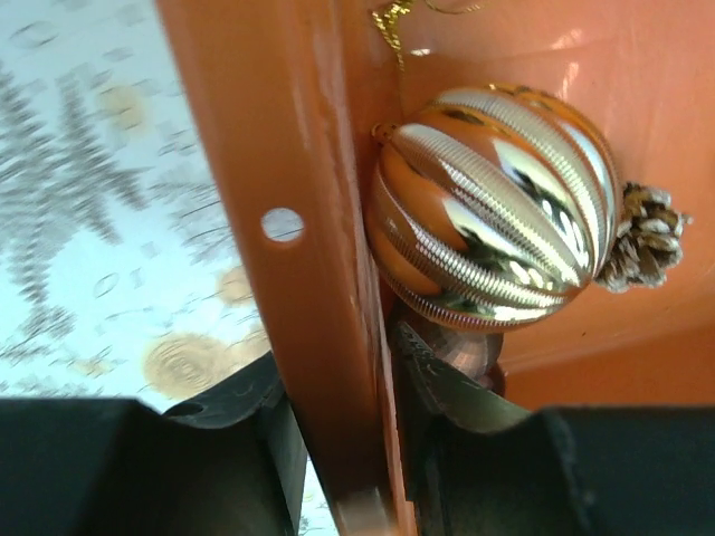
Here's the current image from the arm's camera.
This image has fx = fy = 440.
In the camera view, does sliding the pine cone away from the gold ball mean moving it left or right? Right
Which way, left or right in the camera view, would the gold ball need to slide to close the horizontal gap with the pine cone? Right
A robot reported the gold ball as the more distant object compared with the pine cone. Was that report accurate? No
